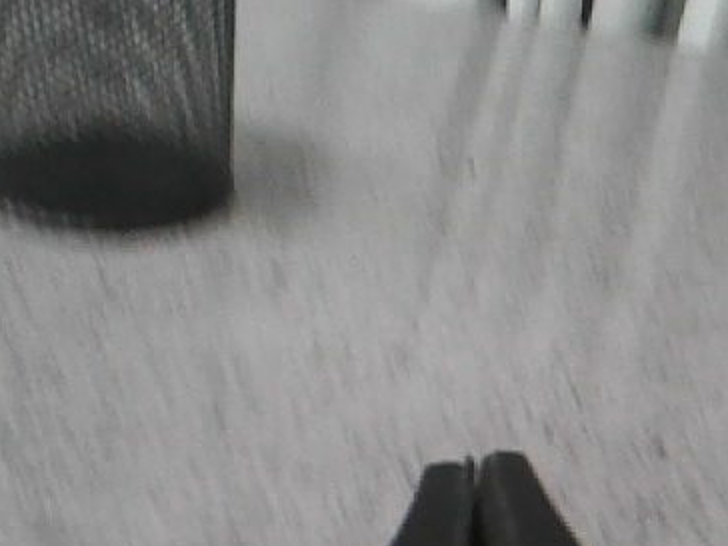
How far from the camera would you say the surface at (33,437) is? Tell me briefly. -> From the viewpoint of this photo, the surface at (33,437) is 23.6 cm away.
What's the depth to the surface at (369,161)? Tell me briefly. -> The estimated depth of the surface at (369,161) from the camera is 39.7 cm.
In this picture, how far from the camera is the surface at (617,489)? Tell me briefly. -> The depth of the surface at (617,489) is 23.4 cm.
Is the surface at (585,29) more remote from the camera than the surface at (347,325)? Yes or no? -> yes
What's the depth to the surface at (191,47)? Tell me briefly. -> The range from the camera to the surface at (191,47) is 30.8 cm.
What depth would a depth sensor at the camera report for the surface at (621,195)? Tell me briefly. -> The camera sees the surface at (621,195) at a depth of 39.2 cm.
